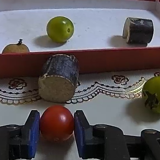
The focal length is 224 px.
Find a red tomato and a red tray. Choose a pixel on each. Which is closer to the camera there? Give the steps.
Red tomato: pixel (57, 123), depth ≈ 13.9 cm
Red tray: pixel (118, 62), depth ≈ 23.0 cm
Depths: 13.9 < 23.0
Answer: red tomato
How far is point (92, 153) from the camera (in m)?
0.100
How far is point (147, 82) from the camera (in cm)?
18.8
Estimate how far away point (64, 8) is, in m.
0.384
